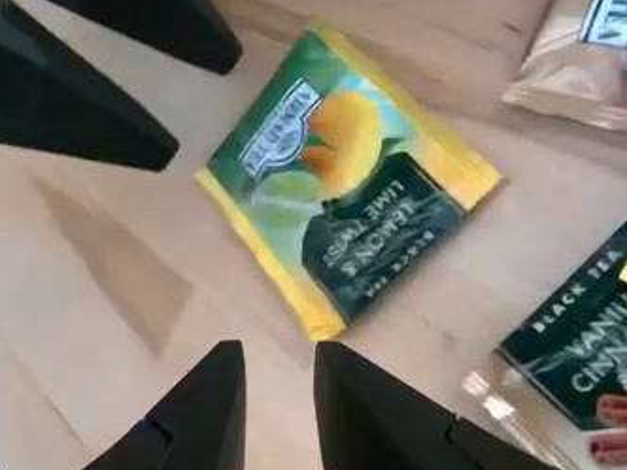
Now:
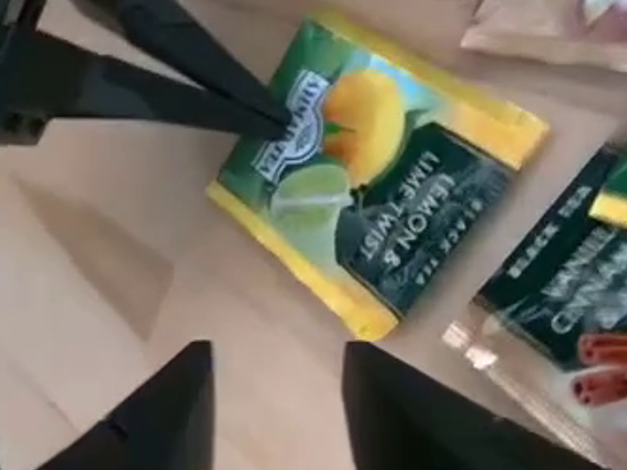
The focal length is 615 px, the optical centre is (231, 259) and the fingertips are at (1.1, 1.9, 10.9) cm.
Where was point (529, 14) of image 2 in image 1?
[573, 75]
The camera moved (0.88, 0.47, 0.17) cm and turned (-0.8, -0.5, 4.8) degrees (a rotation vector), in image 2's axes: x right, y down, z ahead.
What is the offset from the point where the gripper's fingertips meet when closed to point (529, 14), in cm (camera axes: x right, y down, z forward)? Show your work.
Same point in image 1: (573, 75)
Lens distortion: small
Without the rotation = (573, 75) rotated by (0.8, 0.5, -4.8) degrees = (565, 36)
Parallax in x = 565 - 529 = 36 px
Pixels from centre = 565 - 231 = 334 px
Depth = (focal length * move right - pixels from centre * move ahead) / parallax = (615 * 0.88 - 334 * 0.17) / 36 = (541.2 - 56.78) / 36 = 484.42 / 36 = 13.5 cm
Right of the camera = (x - centre x) * depth / focal length = (529 - 231) * 13.5 / 615 = 6.5 cm
Down from the camera = (y - centre y) * depth / focal length = (14 - 259) * 13.5 / 615 = -5.4 cm
Offset = (right, down, depth) - fingertips = (6.5, -5.4, 13.5) - (1.1, 1.9, 10.9) = (5.4, -7.3, 2.6) cm
Would closing now pinch that exact spot? no
